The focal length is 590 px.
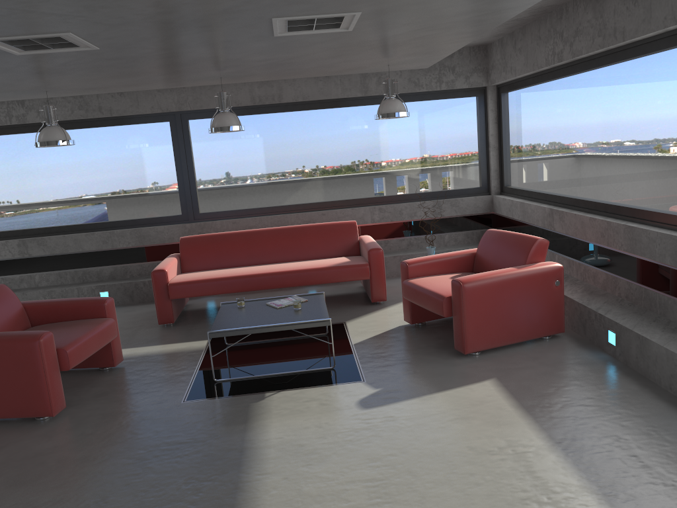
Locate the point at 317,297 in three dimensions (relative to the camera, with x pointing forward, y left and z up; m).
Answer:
(5.63, 0.21, -0.42)

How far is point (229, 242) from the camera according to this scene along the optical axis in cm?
726

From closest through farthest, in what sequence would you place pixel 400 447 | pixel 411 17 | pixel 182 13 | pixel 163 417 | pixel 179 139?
pixel 182 13
pixel 400 447
pixel 411 17
pixel 163 417
pixel 179 139

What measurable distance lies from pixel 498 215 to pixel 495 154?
0.85 meters

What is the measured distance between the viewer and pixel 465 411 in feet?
13.0

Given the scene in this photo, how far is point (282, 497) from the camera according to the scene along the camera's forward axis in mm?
3152

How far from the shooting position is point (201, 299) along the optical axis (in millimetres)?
7736

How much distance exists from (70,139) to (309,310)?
3.24 metres

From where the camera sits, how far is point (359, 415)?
4.03 m

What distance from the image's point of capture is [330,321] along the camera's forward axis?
482cm

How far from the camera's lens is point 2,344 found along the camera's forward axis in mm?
4254

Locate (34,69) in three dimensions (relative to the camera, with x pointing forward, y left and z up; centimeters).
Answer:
(475, 246, 149)

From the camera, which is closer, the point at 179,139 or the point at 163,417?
the point at 163,417

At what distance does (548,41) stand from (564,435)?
14.0 ft

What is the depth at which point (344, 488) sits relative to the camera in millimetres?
3187

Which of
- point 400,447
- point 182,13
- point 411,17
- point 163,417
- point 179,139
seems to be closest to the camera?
point 182,13

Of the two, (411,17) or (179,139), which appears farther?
(179,139)

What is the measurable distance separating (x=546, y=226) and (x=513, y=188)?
1355 mm

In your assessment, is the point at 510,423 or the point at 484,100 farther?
the point at 484,100

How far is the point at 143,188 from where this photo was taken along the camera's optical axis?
800cm

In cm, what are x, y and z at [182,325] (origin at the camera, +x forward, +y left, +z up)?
(658, 176, -81)

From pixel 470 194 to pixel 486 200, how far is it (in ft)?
0.80

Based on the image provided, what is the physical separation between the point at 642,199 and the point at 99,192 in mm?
6563
